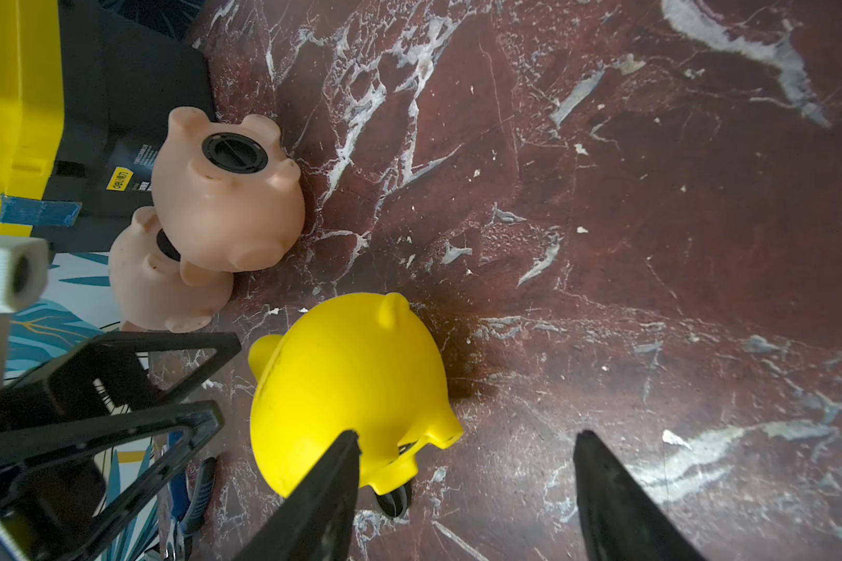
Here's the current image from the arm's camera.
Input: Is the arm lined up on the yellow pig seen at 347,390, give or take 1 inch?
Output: no
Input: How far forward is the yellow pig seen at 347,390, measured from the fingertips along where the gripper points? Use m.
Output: Roughly 0.058 meters ahead of the tips.
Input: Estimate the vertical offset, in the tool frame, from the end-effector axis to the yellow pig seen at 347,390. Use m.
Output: It's 0.042 meters down.
